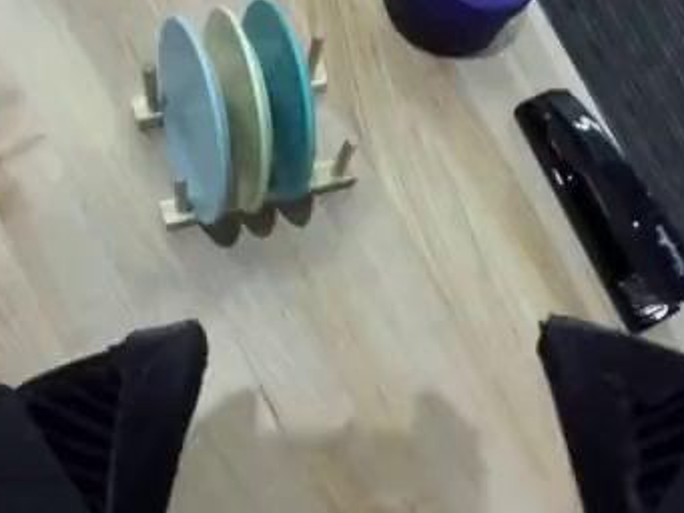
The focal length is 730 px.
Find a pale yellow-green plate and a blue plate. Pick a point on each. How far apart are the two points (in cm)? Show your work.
Pale yellow-green plate: pixel (227, 45), depth ≈ 38.1 cm
Blue plate: pixel (267, 27), depth ≈ 39.1 cm
Difference in the image plane ≈ 2.3 cm
Depth difference = 39.1 - 38.1 = 1.0 cm
Total distance = √(difference in the image plane² + depth difference²) = √(2.3² + 1.0²) = 2.5 cm
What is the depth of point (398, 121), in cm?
51.0
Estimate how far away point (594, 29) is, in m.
1.591
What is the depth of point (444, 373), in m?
0.487
